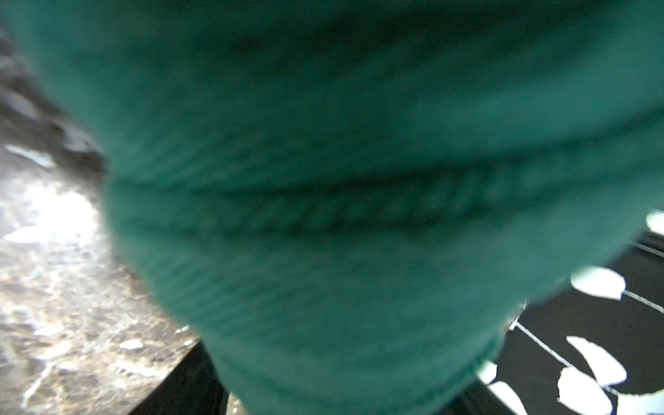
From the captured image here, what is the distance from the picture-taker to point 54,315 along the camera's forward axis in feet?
0.254

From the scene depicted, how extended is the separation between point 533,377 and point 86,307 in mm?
763

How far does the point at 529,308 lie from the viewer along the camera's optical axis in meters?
0.556

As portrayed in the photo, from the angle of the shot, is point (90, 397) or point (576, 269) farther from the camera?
point (90, 397)

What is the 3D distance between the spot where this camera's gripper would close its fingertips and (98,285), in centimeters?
8.4

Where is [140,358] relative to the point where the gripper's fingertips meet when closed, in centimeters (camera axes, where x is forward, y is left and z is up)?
(0.4, 8.0, -1.2)

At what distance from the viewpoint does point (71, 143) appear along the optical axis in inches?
2.52

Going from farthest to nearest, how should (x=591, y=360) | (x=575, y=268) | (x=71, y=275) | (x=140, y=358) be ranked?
(x=591, y=360) → (x=140, y=358) → (x=71, y=275) → (x=575, y=268)

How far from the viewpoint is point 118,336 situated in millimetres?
91

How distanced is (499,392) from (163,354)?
0.725 m

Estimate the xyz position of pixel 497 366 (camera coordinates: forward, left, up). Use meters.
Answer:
(0.550, -0.404, -0.363)

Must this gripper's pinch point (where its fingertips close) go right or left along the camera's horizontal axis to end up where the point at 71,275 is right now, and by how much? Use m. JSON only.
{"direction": "left", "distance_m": 0.084}

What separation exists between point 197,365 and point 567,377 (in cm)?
74.3

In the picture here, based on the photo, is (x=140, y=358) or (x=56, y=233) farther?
(x=140, y=358)

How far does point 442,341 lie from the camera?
53 millimetres

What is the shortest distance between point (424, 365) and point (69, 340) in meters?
0.119

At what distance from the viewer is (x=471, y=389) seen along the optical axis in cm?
6.2

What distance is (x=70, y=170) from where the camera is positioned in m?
0.066

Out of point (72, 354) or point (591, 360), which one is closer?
point (72, 354)

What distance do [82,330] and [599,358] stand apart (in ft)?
2.604

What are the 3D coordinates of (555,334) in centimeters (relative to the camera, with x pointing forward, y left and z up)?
(51.7, -50.8, -27.6)

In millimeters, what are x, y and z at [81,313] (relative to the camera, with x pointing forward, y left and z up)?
(81, 86, -36)

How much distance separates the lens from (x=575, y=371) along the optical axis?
0.482 m

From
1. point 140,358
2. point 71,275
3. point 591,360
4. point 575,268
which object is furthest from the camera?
point 591,360

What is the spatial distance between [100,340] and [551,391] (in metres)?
0.761

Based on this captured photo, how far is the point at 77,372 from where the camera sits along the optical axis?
8.9cm

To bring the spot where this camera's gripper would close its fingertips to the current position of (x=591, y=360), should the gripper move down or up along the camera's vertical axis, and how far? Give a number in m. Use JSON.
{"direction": "down", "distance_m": 0.252}
